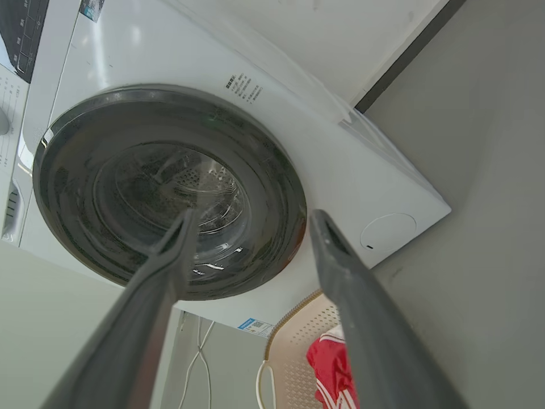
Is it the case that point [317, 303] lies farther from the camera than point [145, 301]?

Yes.

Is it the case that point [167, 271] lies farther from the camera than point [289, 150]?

No.

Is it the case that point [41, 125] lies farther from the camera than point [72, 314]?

No.

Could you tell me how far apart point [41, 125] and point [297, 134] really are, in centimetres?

Point [41, 125] and point [297, 134] sit about 40.9 cm from each other.

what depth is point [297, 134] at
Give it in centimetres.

Point [297, 134] sits 43.9 cm from the camera.

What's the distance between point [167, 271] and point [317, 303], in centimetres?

The distance separating point [167, 271] and point [317, 303] is roughly 57.8 cm.

